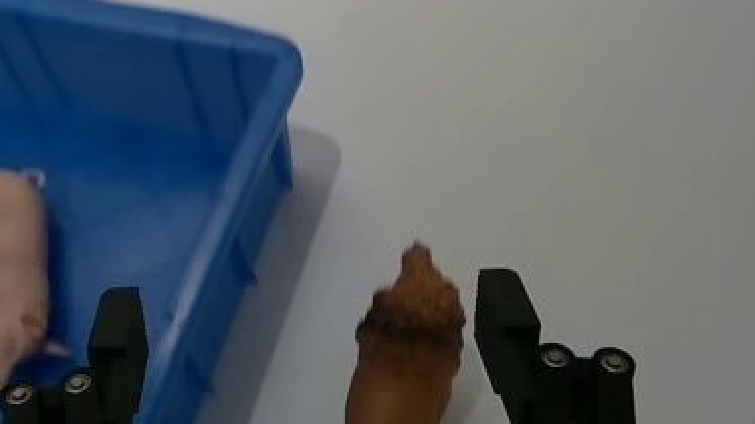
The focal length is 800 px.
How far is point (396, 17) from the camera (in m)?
0.408
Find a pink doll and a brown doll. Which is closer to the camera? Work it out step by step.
Pink doll: at (7, 255), depth ≈ 30.7 cm
Brown doll: at (412, 348), depth ≈ 24.2 cm
Depths: 24.2 < 30.7
Answer: brown doll
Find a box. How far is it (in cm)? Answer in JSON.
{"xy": [112, 13], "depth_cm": 33.1}
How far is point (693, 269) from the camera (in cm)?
31.0
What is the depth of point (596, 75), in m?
0.372
